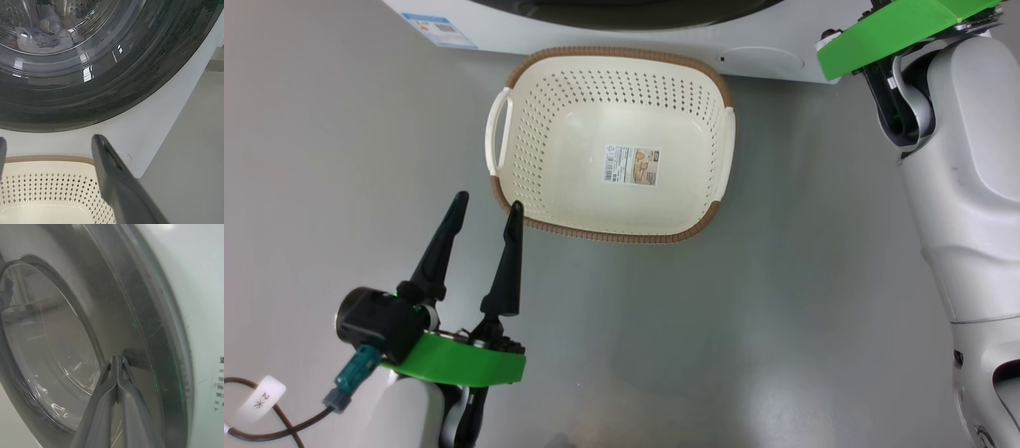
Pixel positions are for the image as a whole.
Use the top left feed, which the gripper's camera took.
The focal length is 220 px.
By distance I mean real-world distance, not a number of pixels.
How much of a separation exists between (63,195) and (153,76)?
1.087 feet

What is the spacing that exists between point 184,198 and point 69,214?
0.304 metres

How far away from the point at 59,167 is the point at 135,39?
0.289 metres

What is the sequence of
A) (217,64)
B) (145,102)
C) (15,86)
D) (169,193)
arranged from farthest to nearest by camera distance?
(217,64) → (169,193) → (145,102) → (15,86)

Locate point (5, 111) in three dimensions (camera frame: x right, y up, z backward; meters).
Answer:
(-0.167, -0.001, -0.312)

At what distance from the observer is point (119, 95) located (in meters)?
0.355

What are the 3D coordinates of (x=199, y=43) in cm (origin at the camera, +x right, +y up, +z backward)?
(11.7, 9.4, -32.7)

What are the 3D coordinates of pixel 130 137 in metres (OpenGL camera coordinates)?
(0.038, -0.055, -0.483)

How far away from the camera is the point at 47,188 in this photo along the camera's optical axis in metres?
0.466

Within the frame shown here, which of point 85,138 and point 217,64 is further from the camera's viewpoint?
point 217,64

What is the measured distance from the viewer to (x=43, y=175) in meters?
0.442

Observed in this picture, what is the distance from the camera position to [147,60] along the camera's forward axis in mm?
333

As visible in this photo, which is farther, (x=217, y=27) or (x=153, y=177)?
(x=153, y=177)

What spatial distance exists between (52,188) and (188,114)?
0.654 meters

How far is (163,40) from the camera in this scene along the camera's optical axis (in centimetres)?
31.8

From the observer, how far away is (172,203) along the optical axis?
1.931 feet

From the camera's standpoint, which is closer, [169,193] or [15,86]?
[15,86]

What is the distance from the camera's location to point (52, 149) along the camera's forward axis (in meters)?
0.442

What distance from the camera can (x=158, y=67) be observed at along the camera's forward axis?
34.0 centimetres

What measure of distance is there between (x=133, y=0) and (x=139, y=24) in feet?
0.109

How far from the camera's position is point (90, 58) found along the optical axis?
34.3 centimetres

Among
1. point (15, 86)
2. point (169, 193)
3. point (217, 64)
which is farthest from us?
point (217, 64)

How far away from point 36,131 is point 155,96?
0.740 feet
